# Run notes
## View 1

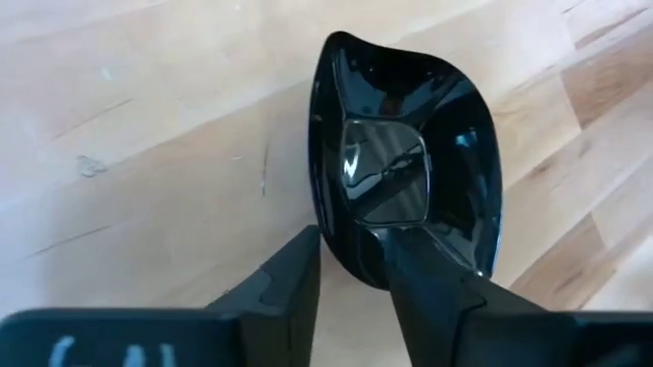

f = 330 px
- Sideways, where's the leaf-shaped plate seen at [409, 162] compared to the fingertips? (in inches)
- 0.6 in to the right
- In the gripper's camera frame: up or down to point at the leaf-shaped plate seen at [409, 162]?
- up
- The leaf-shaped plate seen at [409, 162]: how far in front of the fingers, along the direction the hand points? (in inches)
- 0.3 in
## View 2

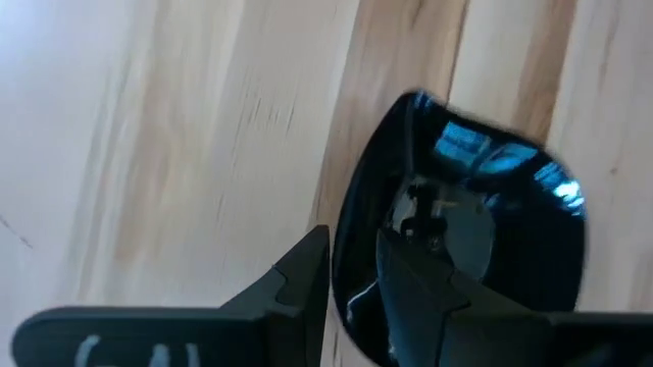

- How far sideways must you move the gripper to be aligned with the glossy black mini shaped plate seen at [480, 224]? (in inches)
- 1.7 in to the right
